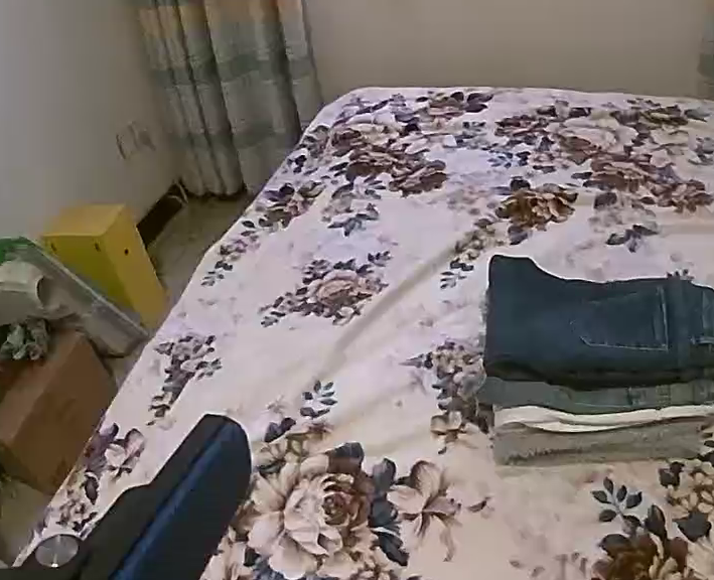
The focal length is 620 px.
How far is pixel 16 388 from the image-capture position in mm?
1539

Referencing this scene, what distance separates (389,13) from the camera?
2.037 meters

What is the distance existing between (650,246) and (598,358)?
516 millimetres

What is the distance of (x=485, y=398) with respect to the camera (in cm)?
84.5

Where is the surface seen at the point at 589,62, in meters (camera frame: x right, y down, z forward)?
(0.778, -0.783, 1.902)

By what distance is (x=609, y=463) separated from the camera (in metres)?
0.841

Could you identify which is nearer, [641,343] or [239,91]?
[641,343]

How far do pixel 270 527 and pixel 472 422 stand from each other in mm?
357

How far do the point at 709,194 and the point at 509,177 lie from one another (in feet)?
1.610

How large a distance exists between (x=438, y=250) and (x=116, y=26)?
164.1cm

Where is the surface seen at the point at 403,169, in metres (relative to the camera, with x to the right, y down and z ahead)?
(0.116, -0.309, 1.569)

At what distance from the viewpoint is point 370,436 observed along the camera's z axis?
964mm

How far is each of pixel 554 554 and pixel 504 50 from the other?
1.734m

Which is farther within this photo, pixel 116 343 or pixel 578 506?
pixel 116 343

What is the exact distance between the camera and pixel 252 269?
1.383m

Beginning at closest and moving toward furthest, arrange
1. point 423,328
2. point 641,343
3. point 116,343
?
point 641,343 → point 423,328 → point 116,343

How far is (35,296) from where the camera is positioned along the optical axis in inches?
60.23

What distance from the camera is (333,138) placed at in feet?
5.863

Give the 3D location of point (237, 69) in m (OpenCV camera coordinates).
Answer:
(-0.477, -0.800, 2.181)

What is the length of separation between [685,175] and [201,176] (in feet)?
6.194

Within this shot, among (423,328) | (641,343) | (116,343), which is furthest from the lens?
(116,343)

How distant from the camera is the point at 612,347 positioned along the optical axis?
789 millimetres

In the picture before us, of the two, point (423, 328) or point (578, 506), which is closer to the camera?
point (578, 506)
